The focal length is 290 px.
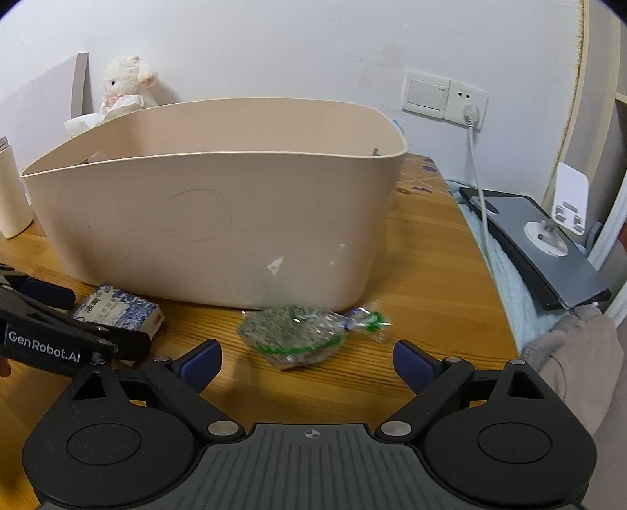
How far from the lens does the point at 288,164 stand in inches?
4.78

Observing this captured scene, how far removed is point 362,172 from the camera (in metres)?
0.126

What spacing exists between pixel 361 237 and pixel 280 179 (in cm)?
5.5

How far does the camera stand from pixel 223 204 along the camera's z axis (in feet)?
0.445

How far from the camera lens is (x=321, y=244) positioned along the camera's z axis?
15.4 cm

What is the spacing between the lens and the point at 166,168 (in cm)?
12.0

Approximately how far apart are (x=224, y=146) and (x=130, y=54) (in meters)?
0.518

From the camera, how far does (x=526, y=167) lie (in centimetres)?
50.2

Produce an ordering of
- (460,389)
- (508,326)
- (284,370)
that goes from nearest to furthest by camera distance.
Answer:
(460,389), (284,370), (508,326)

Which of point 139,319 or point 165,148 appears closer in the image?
point 139,319

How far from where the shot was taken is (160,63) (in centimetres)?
46.2

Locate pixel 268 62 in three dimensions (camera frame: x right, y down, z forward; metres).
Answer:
(-0.090, -0.418, 0.463)

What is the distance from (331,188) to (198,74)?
0.586 meters

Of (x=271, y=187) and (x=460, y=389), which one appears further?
(x=271, y=187)

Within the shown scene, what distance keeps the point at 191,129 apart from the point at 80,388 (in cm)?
31.6

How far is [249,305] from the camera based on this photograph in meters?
0.192

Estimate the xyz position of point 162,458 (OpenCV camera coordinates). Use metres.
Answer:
(-0.030, 0.036, 0.043)

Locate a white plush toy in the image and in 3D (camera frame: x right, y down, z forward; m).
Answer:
[125, 82], at (-0.383, -0.391, 0.406)
